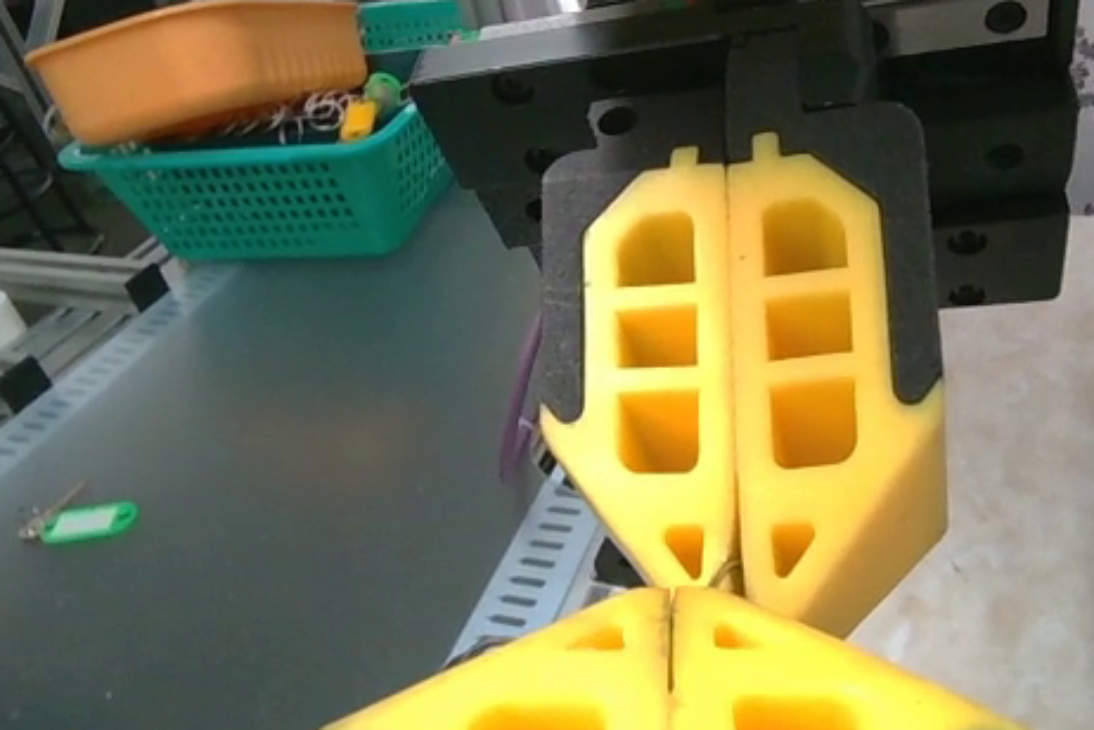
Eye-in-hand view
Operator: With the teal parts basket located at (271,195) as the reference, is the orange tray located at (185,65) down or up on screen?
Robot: Up.
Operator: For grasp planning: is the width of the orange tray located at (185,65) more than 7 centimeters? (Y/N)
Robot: Y.
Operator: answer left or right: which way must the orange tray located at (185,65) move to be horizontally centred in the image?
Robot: Right.
